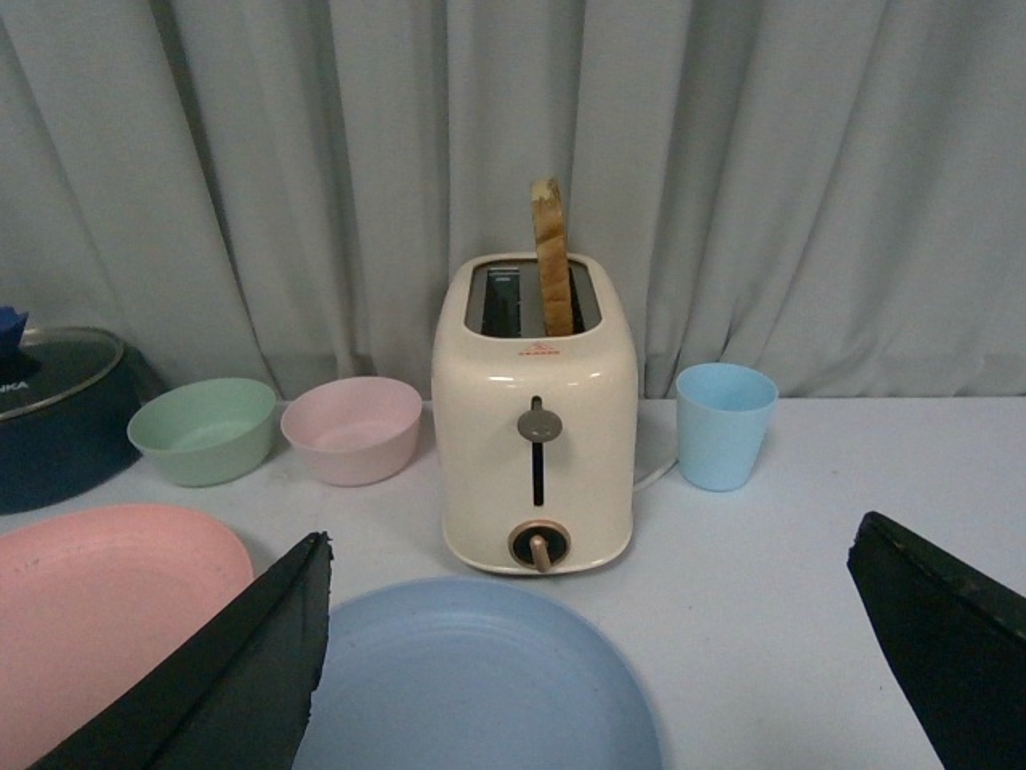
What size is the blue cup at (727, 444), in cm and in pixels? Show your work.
Real size ≈ 10.0 cm
Edge pixels: (727, 364), (727, 490)
Apparent size = 490 - 364 = 126 px
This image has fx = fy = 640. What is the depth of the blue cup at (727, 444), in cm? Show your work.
Distance = focal length * real size / apparent size = 640 * 10.0 / 126 = 50.8 cm
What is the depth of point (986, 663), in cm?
7.2
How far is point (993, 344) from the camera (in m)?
0.577
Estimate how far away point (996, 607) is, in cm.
7.3
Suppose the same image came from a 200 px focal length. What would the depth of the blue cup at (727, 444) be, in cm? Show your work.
Distance = focal length * real size / apparent size = 200 * 10.0 / 126 = 15.9 cm
